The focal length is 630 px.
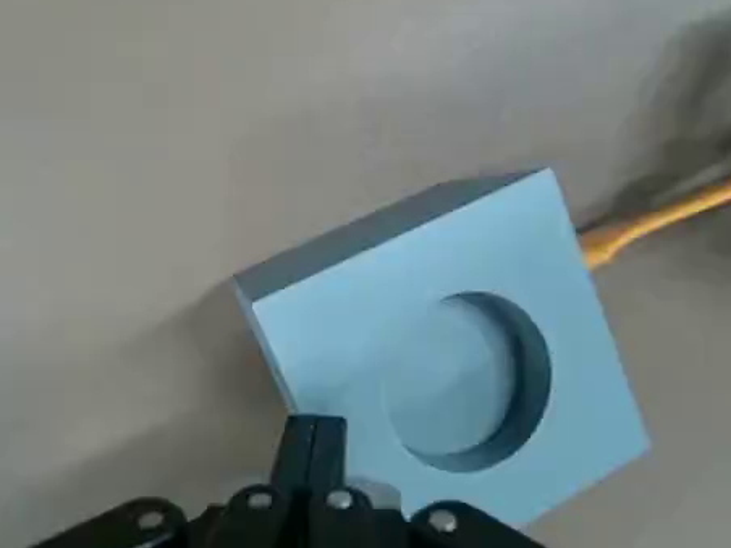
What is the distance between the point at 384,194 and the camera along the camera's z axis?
0.771ft

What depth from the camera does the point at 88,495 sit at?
21.9 centimetres

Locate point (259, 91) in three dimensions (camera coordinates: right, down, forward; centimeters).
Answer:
(-3.8, -6.5, 21.9)

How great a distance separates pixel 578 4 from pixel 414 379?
6.67 inches

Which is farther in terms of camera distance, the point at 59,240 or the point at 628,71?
the point at 628,71

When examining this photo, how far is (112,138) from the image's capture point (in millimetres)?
209

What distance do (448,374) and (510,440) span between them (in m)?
0.026

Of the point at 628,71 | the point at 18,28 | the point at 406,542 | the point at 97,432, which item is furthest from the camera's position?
the point at 628,71

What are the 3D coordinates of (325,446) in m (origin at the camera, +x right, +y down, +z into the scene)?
(-0.008, 0.036, 0.133)

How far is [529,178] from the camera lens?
17.0 centimetres

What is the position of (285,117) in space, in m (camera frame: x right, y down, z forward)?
(-0.029, -0.056, 0.223)

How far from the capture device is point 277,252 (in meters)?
0.227

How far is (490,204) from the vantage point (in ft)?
0.546

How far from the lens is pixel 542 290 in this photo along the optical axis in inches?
6.77

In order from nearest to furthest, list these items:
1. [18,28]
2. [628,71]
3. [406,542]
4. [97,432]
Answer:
1. [406,542]
2. [18,28]
3. [97,432]
4. [628,71]

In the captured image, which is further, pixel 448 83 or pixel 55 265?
pixel 448 83

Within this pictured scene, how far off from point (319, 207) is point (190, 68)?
66mm

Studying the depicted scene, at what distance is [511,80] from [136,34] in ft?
0.458

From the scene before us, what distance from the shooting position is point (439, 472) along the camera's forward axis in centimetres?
17.1

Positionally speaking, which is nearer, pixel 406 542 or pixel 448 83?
pixel 406 542

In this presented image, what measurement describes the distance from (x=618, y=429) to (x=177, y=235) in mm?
154

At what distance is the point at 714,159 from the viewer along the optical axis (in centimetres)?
27.0

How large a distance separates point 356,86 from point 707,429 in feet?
0.706
